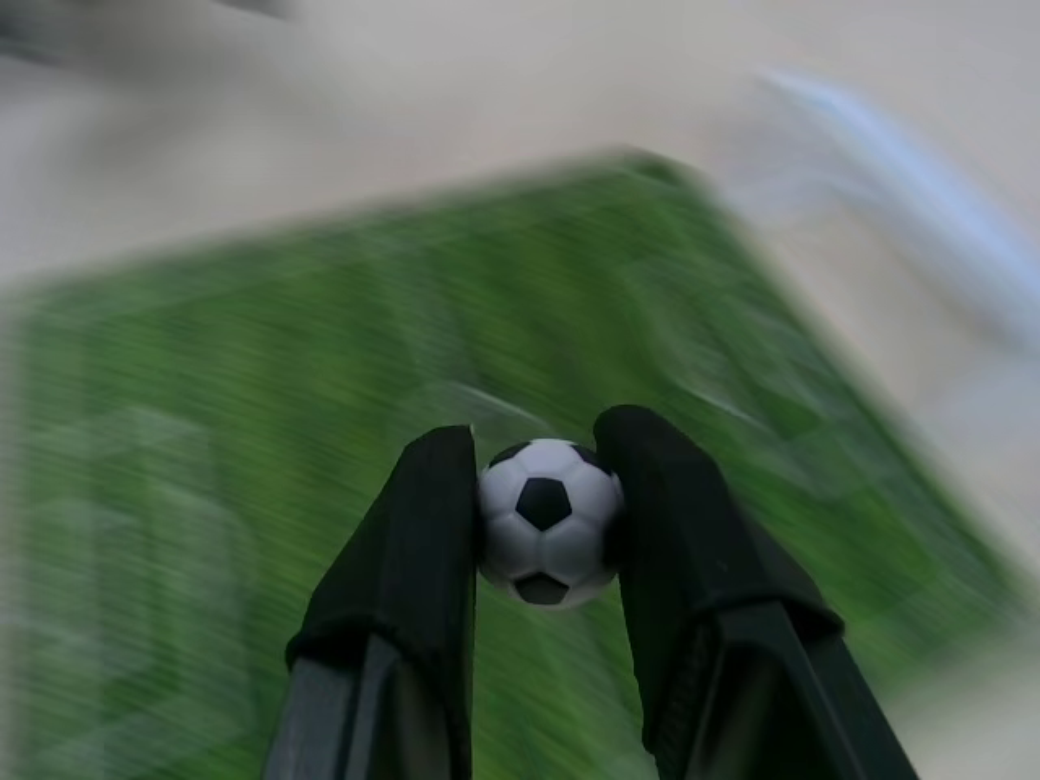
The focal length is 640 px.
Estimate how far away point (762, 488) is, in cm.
19.1
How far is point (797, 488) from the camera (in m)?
0.192
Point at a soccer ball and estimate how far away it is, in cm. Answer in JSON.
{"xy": [548, 520], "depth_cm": 8.1}
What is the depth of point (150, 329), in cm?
20.8
